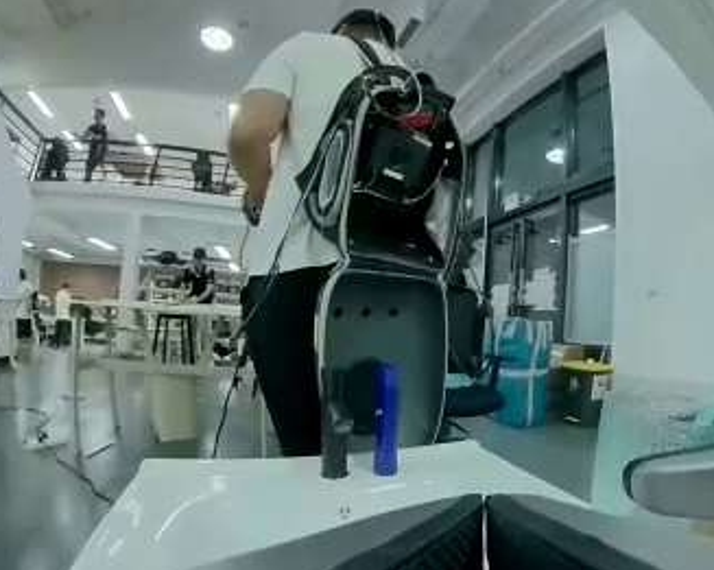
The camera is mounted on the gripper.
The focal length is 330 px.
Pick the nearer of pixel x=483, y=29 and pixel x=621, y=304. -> pixel x=621, y=304
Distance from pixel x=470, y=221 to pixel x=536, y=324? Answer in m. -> 3.65
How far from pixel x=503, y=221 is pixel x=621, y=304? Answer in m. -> 2.59
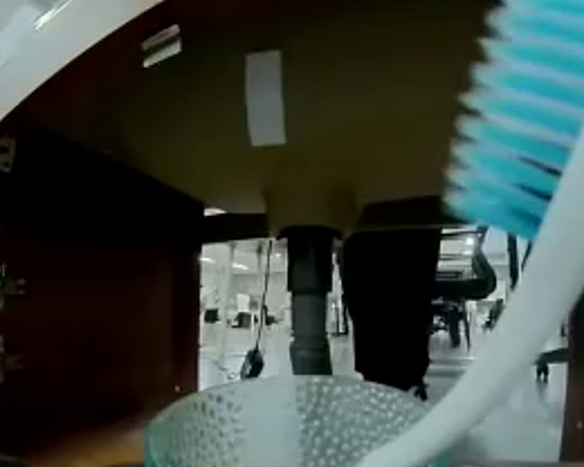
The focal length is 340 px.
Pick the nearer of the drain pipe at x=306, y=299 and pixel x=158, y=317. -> drain pipe at x=306, y=299
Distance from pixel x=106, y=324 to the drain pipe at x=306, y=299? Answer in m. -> 0.29
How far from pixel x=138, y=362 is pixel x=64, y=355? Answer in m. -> 0.12
